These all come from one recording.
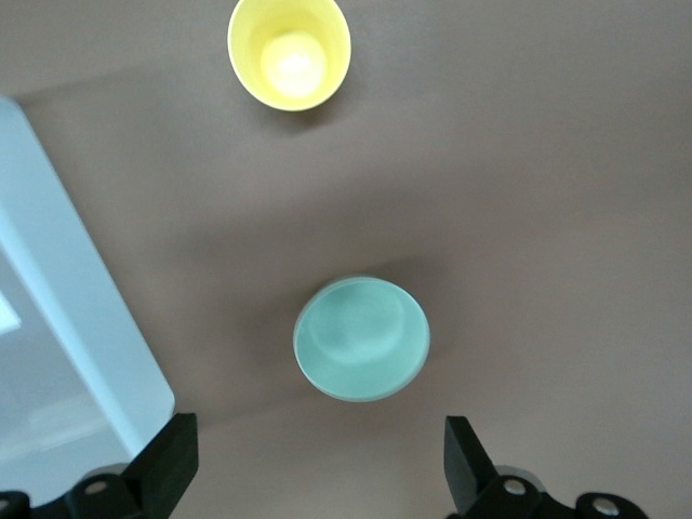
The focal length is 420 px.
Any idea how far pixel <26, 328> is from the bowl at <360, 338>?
31.0 centimetres.
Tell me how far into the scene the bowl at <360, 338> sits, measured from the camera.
42.2 centimetres.
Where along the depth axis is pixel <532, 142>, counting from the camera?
37.4 centimetres.
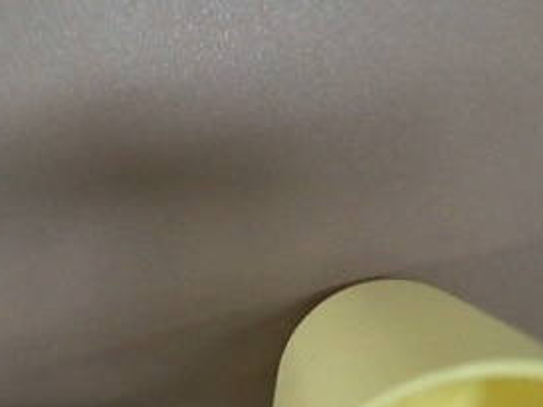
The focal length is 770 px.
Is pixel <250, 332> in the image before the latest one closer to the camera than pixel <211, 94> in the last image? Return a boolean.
False
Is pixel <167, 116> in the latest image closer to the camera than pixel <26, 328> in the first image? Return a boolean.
True
